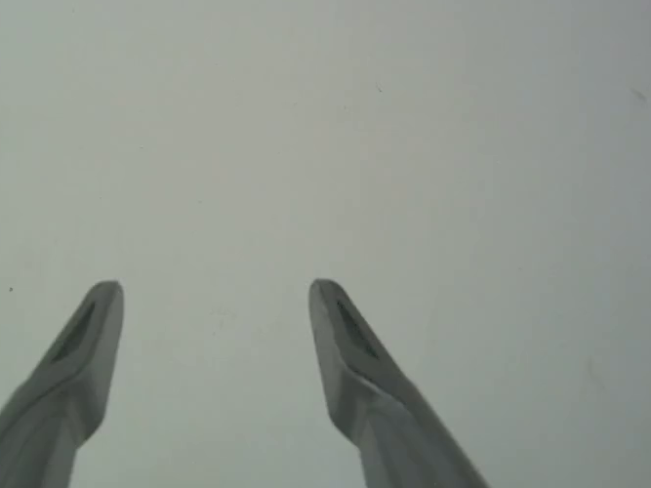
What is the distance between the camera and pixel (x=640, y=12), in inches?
Around 15.9 in.

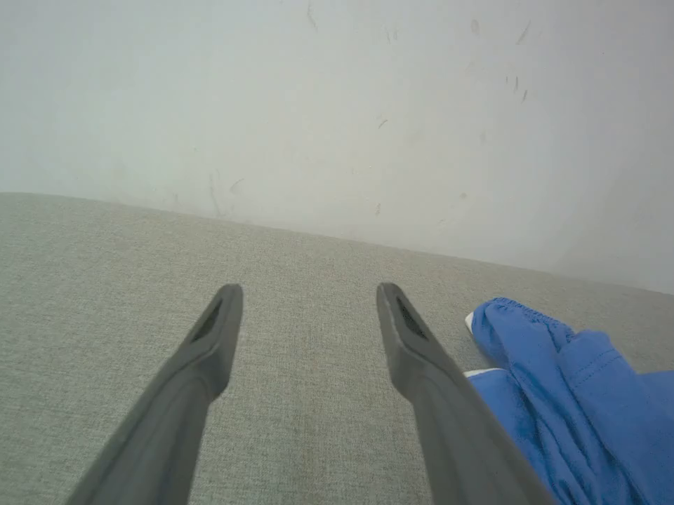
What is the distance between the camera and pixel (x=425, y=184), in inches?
Around 21.2 in.

